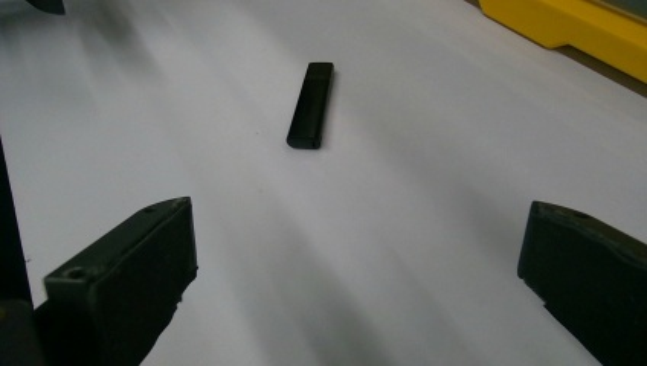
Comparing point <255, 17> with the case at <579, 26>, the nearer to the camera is the case at <579, 26>.
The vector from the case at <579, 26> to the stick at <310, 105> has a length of 15.1 centimeters.
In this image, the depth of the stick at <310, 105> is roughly 18.6 centimeters.
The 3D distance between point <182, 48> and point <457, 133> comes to 20.3 centimeters.
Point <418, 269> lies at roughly 14.1 centimeters from the camera.
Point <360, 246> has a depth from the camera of 15.0 centimeters.
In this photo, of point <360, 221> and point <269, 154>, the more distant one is point <269, 154>.
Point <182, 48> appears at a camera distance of 24.6 centimeters.
